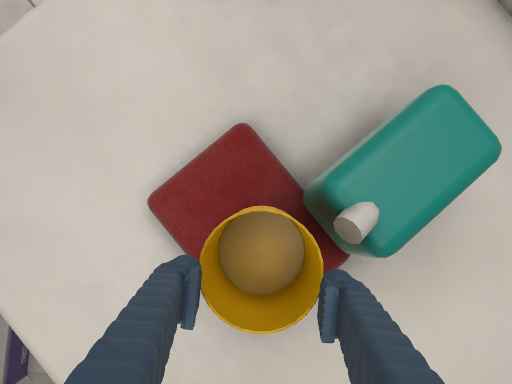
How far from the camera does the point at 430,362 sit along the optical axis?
17.84 inches

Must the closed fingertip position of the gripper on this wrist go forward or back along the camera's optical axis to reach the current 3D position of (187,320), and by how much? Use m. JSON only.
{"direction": "back", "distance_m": 0.034}

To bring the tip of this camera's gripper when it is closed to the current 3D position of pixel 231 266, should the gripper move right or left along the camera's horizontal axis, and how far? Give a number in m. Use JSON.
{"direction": "left", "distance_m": 0.027}

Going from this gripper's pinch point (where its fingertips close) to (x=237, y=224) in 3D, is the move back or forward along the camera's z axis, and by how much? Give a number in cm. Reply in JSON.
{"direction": "forward", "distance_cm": 9.1}

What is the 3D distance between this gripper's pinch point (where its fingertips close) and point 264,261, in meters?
0.092

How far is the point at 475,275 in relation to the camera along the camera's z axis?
1.494ft

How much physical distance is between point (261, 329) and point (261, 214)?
0.116 metres

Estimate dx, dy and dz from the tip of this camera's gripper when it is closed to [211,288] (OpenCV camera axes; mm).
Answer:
(-39, 2, 30)

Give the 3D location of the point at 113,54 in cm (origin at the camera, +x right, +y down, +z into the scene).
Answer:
(-17.0, -16.4, 46.9)

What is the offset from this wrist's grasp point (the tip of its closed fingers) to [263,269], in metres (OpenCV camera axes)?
(0.005, -0.001, 0.092)

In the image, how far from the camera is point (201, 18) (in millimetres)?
468

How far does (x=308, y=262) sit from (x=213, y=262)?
0.285 ft

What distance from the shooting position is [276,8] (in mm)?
468

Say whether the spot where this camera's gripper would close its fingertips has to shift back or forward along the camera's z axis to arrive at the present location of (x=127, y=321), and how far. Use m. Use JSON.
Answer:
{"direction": "back", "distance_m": 0.133}

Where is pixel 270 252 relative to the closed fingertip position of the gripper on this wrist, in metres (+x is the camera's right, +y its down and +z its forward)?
(0.012, -0.018, 0.091)

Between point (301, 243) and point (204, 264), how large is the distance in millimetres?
110

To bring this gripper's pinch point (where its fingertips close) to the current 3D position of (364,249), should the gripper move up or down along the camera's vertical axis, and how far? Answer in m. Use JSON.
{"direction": "up", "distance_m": 0.028}

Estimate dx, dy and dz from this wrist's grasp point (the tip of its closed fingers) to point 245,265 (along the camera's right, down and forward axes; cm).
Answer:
(-1.3, -0.5, 9.2)

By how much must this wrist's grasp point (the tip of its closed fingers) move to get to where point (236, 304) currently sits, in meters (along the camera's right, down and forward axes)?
(-0.020, 0.021, 0.050)

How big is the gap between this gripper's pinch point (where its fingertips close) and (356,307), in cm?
9.2
